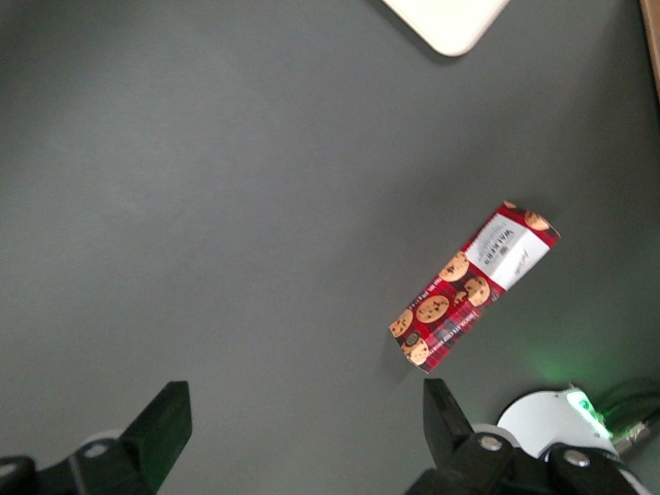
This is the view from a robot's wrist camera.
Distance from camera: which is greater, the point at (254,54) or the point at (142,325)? Of the point at (254,54) and the point at (142,325), the camera is farther from the point at (142,325).
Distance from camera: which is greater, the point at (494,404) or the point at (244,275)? Of the point at (494,404) and the point at (244,275), the camera is farther from the point at (494,404).
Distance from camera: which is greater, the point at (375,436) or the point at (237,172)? Of the point at (375,436) and the point at (237,172), the camera is farther from the point at (375,436).
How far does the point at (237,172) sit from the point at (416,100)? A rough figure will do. Taking depth into account, the point at (416,100) and the point at (237,172) are 238 mm apart.
